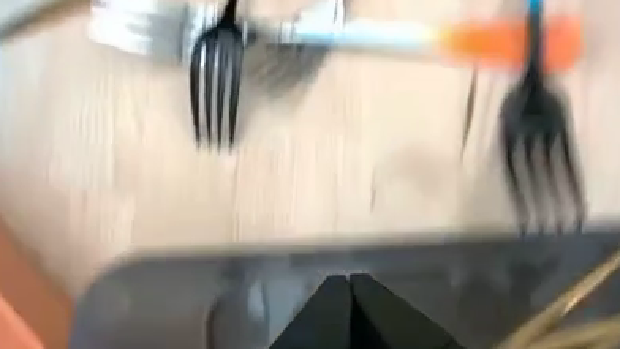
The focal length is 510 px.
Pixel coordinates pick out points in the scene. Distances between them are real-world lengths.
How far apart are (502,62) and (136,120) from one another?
0.531 ft

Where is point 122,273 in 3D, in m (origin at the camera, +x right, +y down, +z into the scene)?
(-0.085, 0.045, 0.226)

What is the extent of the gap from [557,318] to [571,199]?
0.046 metres

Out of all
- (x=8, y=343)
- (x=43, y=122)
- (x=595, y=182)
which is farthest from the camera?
(x=43, y=122)

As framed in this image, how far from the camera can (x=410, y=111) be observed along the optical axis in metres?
0.217

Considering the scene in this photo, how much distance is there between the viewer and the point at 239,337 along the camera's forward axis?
213 mm

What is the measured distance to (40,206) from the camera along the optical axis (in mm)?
239

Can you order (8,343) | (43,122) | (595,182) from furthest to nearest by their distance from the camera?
(43,122) > (8,343) > (595,182)

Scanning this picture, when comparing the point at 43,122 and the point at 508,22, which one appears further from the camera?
the point at 43,122

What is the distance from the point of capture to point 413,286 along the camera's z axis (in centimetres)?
20.5

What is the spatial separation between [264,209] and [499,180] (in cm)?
9.7

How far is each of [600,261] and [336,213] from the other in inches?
4.06

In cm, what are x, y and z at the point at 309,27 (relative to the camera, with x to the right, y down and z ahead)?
(-0.1, -6.4, 22.9)

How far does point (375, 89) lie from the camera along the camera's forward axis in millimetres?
221

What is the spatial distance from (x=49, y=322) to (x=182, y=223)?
0.066m

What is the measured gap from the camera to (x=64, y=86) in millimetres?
247

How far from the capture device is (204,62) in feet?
0.736

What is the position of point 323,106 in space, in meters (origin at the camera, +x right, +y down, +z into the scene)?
(0.006, -0.029, 0.223)

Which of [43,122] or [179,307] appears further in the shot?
[43,122]

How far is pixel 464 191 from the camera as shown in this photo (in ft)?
0.683

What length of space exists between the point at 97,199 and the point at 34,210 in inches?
1.31

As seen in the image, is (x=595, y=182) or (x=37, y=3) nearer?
(x=595, y=182)

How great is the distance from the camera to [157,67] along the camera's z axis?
240mm
